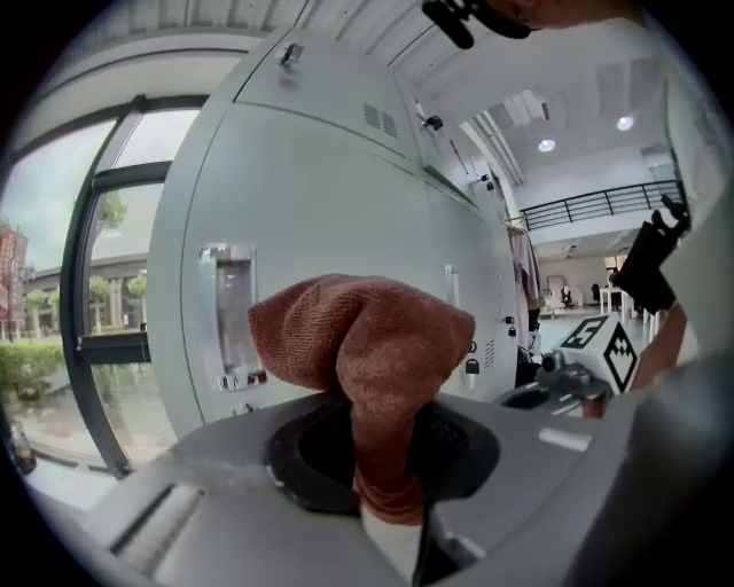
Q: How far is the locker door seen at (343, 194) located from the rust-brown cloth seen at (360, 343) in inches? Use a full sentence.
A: Between the locker door seen at (343, 194) and the rust-brown cloth seen at (360, 343), the distance is 6.0 inches.
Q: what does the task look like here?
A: Looks like a gripper is being used to hold a cloth up near the cabinet doors.
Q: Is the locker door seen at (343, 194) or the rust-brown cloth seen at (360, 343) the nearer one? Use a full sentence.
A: The locker door seen at (343, 194) and the rust-brown cloth seen at (360, 343) differ in depth, and the closer of them is the rust-brown cloth.
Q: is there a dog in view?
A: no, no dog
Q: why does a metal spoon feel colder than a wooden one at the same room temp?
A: Metal conducts heat away from your hand faster than wood does.
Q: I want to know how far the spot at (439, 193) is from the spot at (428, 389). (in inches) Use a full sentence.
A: Taking depth into account, the spot at (439, 193) and the spot at (428, 389) are 12.4 inches apart.
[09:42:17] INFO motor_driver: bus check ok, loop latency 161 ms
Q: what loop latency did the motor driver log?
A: 161 ms
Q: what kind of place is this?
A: indoors, by some metal lockers
